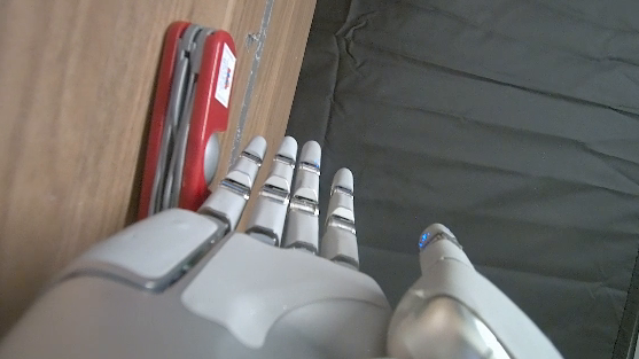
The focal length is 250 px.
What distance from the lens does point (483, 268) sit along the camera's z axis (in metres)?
0.55

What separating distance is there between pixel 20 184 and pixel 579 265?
33.53 inches

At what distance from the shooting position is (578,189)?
0.56 metres

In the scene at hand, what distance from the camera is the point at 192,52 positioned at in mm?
138

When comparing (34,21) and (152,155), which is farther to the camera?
(152,155)

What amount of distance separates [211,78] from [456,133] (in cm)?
54.7

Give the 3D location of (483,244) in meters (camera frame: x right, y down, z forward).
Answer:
(0.364, 0.134, 0.553)

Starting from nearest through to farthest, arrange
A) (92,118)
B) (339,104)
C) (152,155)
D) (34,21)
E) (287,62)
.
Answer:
(34,21) → (92,118) → (152,155) → (287,62) → (339,104)

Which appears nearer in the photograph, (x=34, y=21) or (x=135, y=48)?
(x=34, y=21)

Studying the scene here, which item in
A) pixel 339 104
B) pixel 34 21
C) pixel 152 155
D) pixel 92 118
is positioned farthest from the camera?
pixel 339 104

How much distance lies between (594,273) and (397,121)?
553 millimetres

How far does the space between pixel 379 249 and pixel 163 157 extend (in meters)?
0.49

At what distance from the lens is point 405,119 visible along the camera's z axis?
0.55 meters

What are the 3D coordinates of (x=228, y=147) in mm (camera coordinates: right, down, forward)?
(-89, -29, 254)

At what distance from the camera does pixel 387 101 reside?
1.805 ft

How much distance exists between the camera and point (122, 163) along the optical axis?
12.6 centimetres

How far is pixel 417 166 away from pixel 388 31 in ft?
0.89

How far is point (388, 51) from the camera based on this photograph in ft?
1.81

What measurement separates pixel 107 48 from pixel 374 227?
0.51 meters

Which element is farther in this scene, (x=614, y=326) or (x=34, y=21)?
(x=614, y=326)

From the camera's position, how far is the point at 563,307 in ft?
1.82

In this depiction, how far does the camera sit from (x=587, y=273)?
558 mm

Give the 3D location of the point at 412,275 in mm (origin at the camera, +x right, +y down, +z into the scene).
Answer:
(205, 197, 549)
